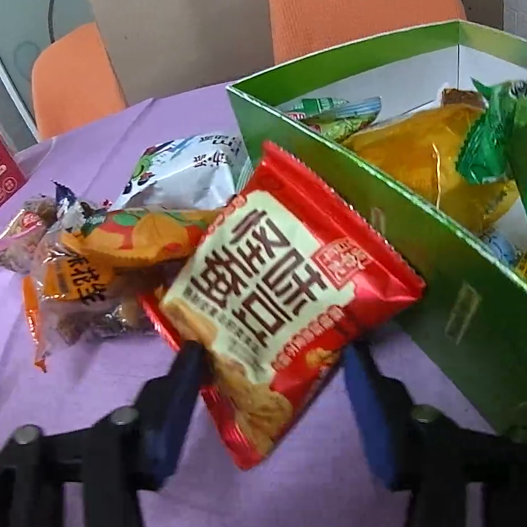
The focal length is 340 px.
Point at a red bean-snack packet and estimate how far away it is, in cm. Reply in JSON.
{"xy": [288, 276], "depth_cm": 10.8}
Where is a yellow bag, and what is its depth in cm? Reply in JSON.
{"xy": [415, 148], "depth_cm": 10.6}
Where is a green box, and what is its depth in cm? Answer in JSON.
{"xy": [504, 346], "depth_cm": 7.0}
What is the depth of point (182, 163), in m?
0.187
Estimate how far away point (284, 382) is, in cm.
10.8
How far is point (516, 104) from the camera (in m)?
0.070
